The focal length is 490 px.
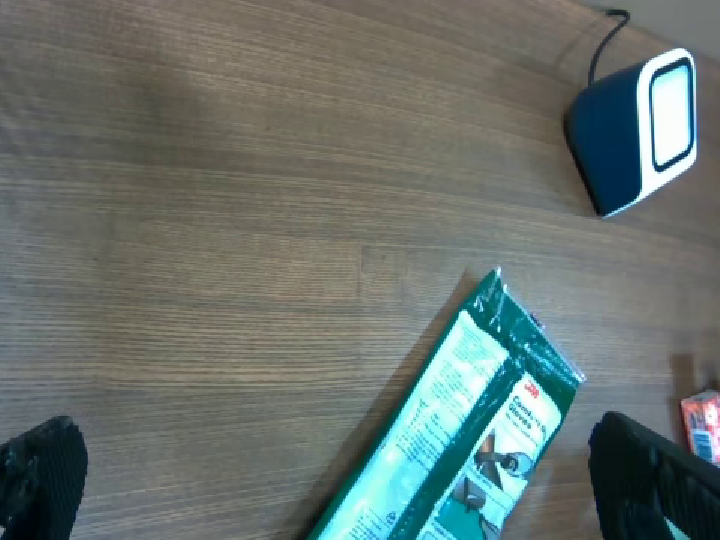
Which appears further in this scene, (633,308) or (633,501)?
(633,308)

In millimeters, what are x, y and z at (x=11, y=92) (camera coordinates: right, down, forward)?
(-199, -102, 267)

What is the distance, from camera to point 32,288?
258 millimetres

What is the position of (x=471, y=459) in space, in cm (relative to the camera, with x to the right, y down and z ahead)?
(8.0, 13.7, 35.5)

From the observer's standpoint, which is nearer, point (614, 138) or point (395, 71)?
point (395, 71)

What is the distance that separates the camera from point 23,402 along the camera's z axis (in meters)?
0.249

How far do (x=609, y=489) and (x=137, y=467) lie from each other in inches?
10.20

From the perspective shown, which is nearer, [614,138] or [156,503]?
[156,503]

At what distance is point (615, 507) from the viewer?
8.4 centimetres

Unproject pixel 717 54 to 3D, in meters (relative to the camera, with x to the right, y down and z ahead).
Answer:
(0.421, -0.254, 0.588)

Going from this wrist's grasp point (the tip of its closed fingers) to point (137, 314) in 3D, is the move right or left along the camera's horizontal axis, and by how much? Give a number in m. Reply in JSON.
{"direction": "left", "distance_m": 0.126}

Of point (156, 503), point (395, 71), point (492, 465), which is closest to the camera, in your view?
point (156, 503)

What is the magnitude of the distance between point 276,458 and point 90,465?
0.347 ft

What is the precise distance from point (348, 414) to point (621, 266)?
1.017ft

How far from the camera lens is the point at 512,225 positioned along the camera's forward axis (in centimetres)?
41.7

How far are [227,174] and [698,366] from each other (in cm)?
49.2

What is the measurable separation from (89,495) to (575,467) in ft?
1.191

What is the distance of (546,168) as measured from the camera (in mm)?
445

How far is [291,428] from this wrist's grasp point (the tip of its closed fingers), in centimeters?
22.9

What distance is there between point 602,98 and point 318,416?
1.130 ft

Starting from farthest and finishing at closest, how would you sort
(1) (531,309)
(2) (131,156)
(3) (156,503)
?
(1) (531,309) > (2) (131,156) > (3) (156,503)

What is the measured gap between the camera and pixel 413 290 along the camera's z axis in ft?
1.197

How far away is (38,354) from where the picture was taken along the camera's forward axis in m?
0.255

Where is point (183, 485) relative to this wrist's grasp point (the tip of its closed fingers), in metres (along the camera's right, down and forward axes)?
(-0.097, 0.091, 0.182)

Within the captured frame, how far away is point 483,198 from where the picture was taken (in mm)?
407

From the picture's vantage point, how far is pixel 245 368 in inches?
11.91

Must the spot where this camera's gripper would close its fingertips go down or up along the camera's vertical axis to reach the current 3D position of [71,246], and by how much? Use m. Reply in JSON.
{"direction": "up", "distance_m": 0.047}
